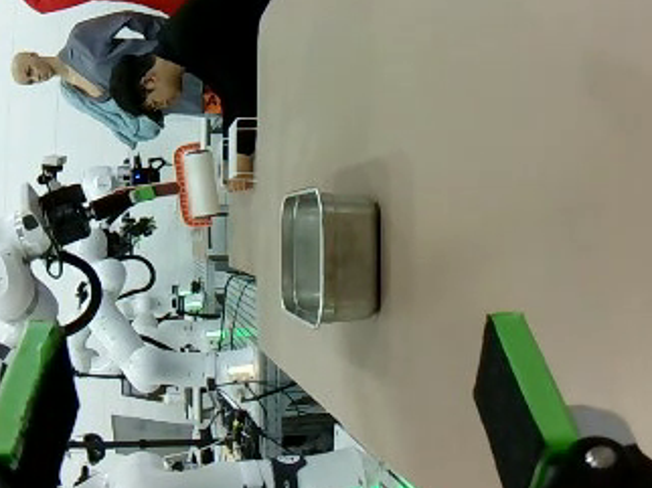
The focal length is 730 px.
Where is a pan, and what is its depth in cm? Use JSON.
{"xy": [333, 256], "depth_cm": 61.5}
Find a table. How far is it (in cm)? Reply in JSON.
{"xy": [608, 7], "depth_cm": 33.0}
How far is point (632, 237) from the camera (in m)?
0.31
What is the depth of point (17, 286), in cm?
106.6
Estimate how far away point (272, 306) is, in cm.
111.6
